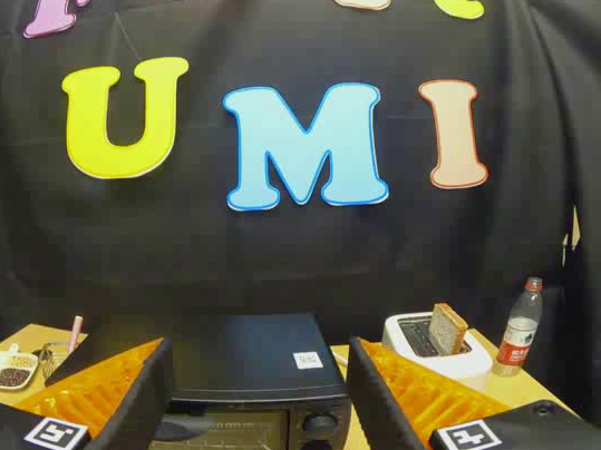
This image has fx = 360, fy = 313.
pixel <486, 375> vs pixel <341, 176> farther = Pixel <341, 176>
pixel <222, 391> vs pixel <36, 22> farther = Pixel <36, 22>
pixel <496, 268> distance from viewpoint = 85 cm
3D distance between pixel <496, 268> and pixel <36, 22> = 153 cm
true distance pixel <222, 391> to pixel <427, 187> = 69 cm
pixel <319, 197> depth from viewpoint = 79 cm
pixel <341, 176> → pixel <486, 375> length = 56 cm
